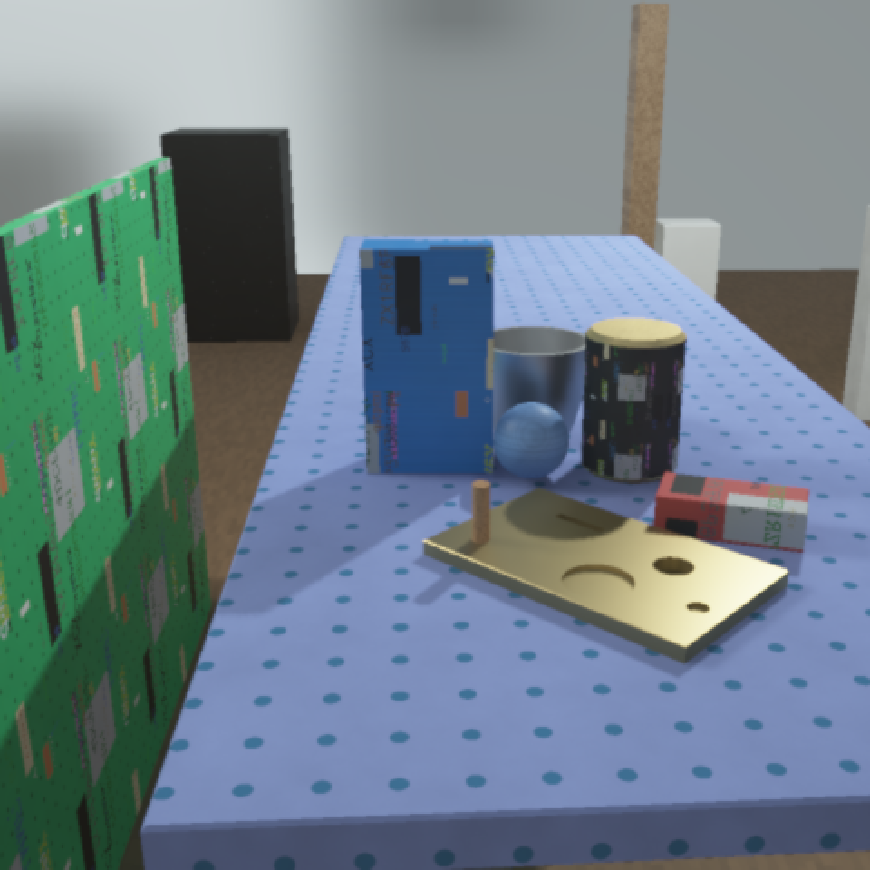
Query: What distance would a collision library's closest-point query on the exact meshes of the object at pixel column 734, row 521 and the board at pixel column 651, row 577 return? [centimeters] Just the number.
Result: 0.7
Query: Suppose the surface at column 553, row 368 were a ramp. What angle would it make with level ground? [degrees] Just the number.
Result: 86
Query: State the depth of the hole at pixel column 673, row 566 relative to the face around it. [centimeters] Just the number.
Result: 0.9
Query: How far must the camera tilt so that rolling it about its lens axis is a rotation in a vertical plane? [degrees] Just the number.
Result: 20
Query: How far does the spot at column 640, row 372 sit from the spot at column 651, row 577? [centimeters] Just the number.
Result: 18.2
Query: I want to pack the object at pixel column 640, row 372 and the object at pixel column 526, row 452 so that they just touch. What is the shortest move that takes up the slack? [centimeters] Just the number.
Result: 1.3
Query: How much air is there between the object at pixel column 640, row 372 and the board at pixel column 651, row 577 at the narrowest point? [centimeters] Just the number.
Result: 6.0
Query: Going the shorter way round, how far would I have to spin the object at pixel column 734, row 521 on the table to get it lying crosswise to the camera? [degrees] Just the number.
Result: 19
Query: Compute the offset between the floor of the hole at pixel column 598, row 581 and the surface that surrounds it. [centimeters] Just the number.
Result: 0.3
